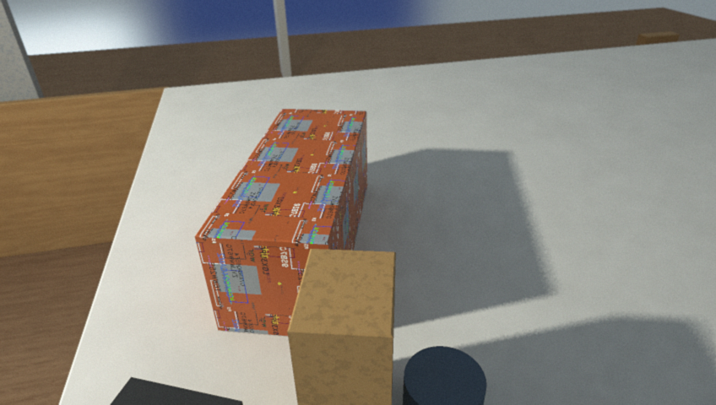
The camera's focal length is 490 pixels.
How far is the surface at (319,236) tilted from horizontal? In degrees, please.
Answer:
0
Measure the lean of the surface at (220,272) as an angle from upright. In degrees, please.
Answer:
0
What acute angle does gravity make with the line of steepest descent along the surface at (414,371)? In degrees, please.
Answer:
90
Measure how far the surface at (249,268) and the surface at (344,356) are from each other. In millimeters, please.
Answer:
105
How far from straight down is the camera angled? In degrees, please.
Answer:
58
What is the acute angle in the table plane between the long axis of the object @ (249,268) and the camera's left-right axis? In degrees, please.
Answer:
83
